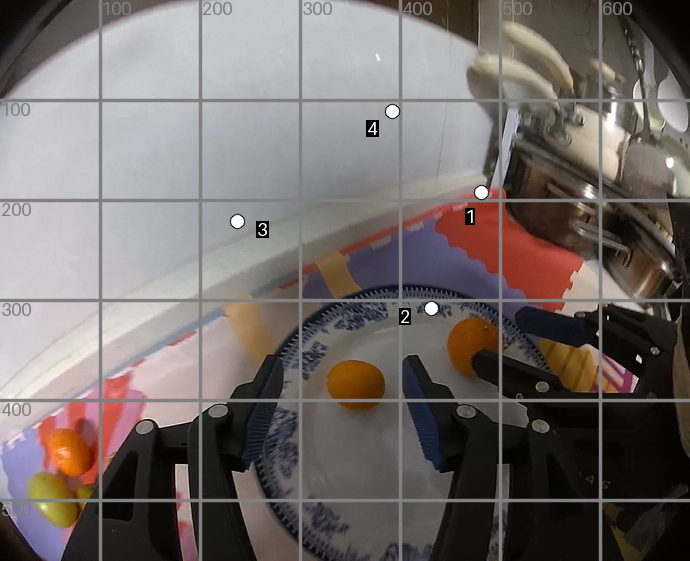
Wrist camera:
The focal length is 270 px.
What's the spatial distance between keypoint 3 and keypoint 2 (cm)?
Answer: Around 16.6 centimetres.
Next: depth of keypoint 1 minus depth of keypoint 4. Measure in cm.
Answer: Around 12.5 centimetres.
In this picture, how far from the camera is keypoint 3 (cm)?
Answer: Around 18.3 centimetres.
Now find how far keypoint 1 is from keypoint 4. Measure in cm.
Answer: Around 20.0 centimetres.
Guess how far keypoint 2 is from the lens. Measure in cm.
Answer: Around 20.7 centimetres.
